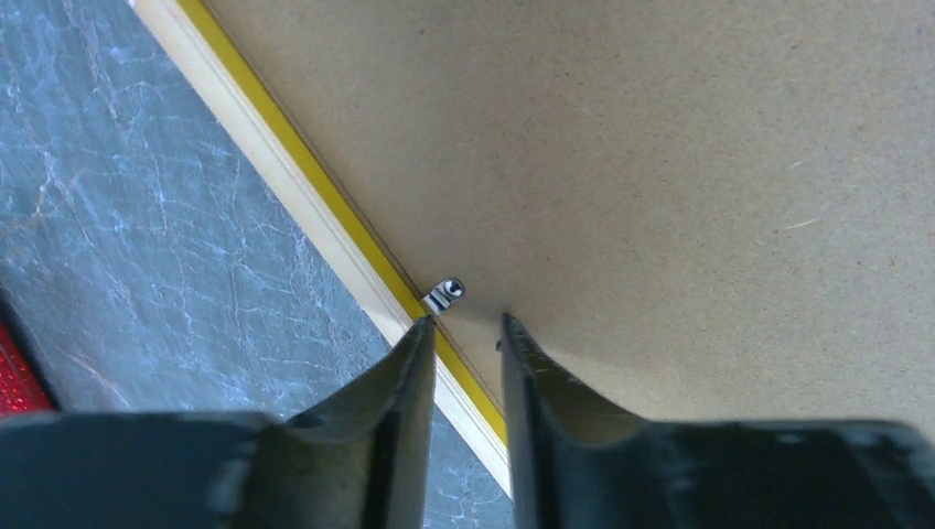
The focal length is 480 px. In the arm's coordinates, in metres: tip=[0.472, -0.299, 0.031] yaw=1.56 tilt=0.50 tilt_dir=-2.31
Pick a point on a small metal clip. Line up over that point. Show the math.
Small metal clip: pixel (445, 292)
Spot straight below the gripper: (476, 313)
Error right in the picture ≈ -0.009 m
Error up in the picture ≈ 0.007 m
Picture right, in the arm's axes = (cos(yaw), sin(yaw)) = (cos(1.56), sin(1.56)) = (0.011, 1.000)
Picture up, in the arm's axes = (-sin(yaw), cos(yaw)) = (-1.000, 0.011)
Move = error right × picture right + error up × picture up = -0.009 × (0.011, 1.000) + 0.007 × (-1.000, 0.011) = (-0.007, -0.009) m
New position = tip + move = (0.472, -0.299) + (-0.007, -0.009) = (0.465, -0.308) m
Length of the move = √((-0.007)² + (-0.009)²) = 0.011 m
Lined up to begin with (within 0.02 m)? 0.011 < 0.02, so yes
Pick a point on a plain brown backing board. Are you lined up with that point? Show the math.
Plain brown backing board: pixel (651, 162)
Spot straight below the gripper: (476, 313)
Error right in the picture ≈ 0.044 m
Error up in the picture ≈ 0.055 m
Picture right, in the arm's axes = (cos(yaw), sin(yaw)) = (cos(1.56), sin(1.56)) = (0.011, 1.000)
Picture up, in the arm's axes = (-sin(yaw), cos(yaw)) = (-1.000, 0.011)
Move = error right × picture right + error up × picture up = 0.044 × (0.011, 1.000) + 0.055 × (-1.000, 0.011) = (-0.055, 0.045) m
New position = tip + move = (0.472, -0.299) + (-0.055, 0.045) = (0.417, -0.254) m
Length of the move = √((-0.055)² + 0.045²) = 0.071 m
Lined up (within 0.02 m)? 0.071 ≥ 0.02, so no
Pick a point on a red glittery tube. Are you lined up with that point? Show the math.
Red glittery tube: pixel (24, 397)
Spot straight below the gripper: (476, 313)
Error right in the picture ≈ -0.329 m
Error up in the picture ≈ -0.158 m
Picture right, in the arm's axes = (cos(yaw), sin(yaw)) = (cos(1.56), sin(1.56)) = (0.011, 1.000)
Picture up, in the arm's axes = (-sin(yaw), cos(yaw)) = (-1.000, 0.011)
Move = error right × picture right + error up × picture up = -0.329 × (0.011, 1.000) + (-0.158) × (-1.000, 0.011) = (0.154, -0.331) m
New position = tip + move = (0.472, -0.299) + (0.154, -0.331) = (0.626, -0.630) m
Length of the move = √(0.154² + (-0.331)²) = 0.365 m
Lined up (within 0.02 m)? 0.365 ≥ 0.02, so no
